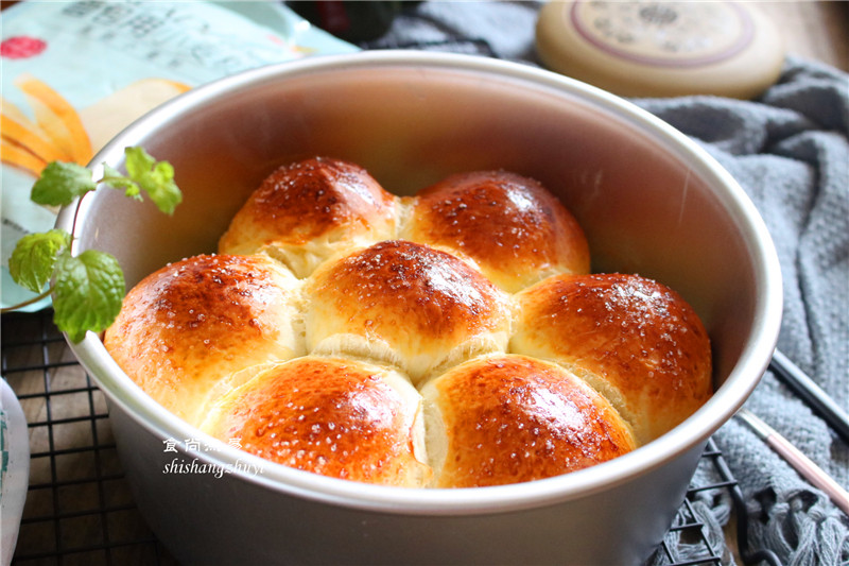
dist the aluminum pan rim at column 507, row 492 to the green mint leaf at column 87, row 293:
0.134 m
lens-to-aluminum pan rim distance:
0.335 m
pixel column 346, row 412 / pixel column 749, row 432 distance:
0.194 m
depth at the green mint leaf at column 87, row 293:
0.350 m
depth order pixel column 346, row 412 vs pixel column 27, row 384 - farther:
pixel column 27, row 384
